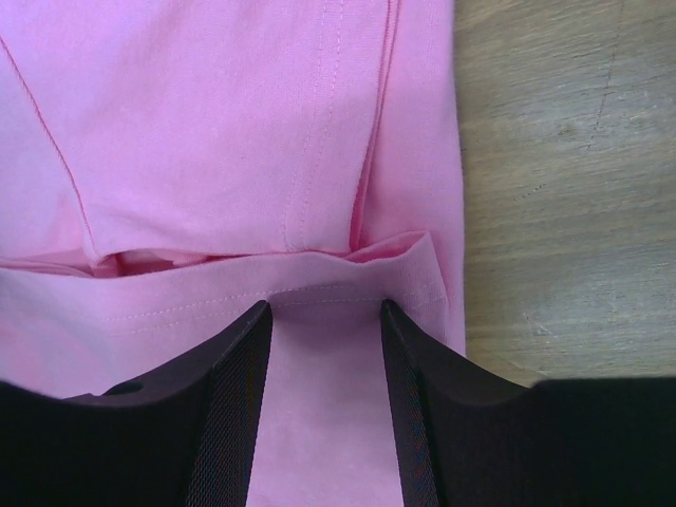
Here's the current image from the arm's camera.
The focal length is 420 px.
Please compare pixel x=385, y=61 and pixel x=212, y=236 and say which is nearer to the camera.

That would be pixel x=385, y=61.

Tell me the distance between the camera and pixel x=325, y=25. Answer in centimetres.

Close to 13.0 centimeters.

What is the depth value of pixel x=281, y=107 in centimetres?

It's about 13.9 centimeters away.

So how far away from us is pixel x=455, y=368 in this picture in centimetres?

Estimated at 8.7 centimeters.

Length of the straight line joining pixel x=444, y=25 and pixel x=458, y=290 in centimetres?

My estimate is 8.3 centimeters.

